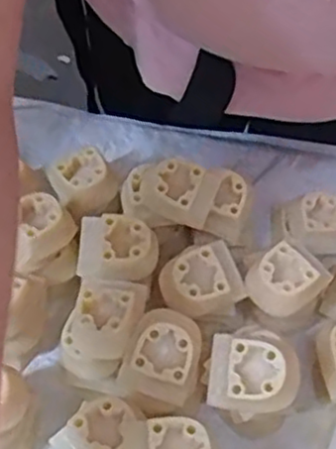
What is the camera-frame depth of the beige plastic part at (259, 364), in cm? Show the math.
Edge pixels: (209, 370), (300, 370)
Physical span parallel to the image plane ≈ 4.8 cm
Span in the image = 300 − 209 = 91 px
Focal length ≈ 700 px
Distance = focal length × physical span ÷ span in the image = 700 × 4.8 ÷ 91 = 36.9 cm
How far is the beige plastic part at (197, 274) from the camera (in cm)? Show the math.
Edge pixels: (163, 299), (236, 266)
Physical span parallel to the image plane ≈ 4.7 cm
Span in the image = √((236 − 163)² + (299 − 266)²) = 80 px
Distance = focal length × physical span ÷ span in the image = 700 × 4.7 ÷ 80 = 41.1 cm
